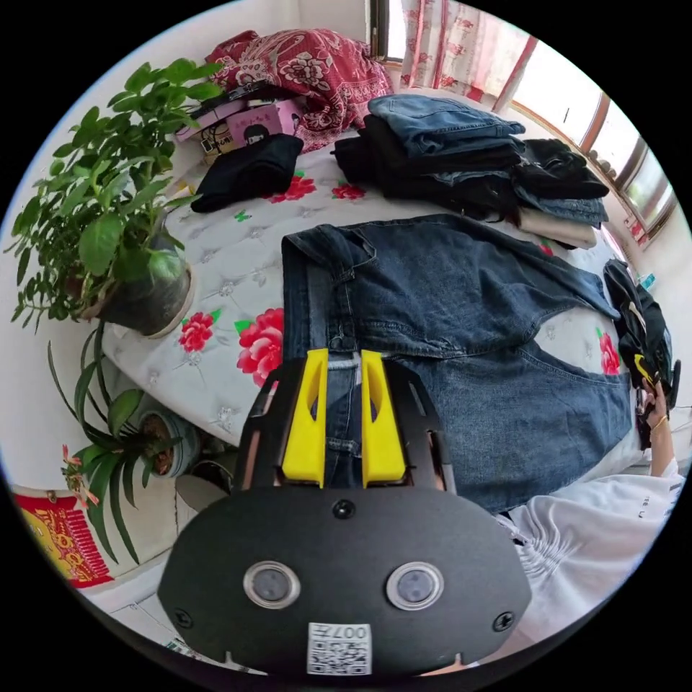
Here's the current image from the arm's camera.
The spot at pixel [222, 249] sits 408 millimeters from the camera.
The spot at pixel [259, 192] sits 444 millimeters from the camera.
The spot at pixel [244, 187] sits 410 millimeters from the camera.
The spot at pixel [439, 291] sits 349 millimeters from the camera.
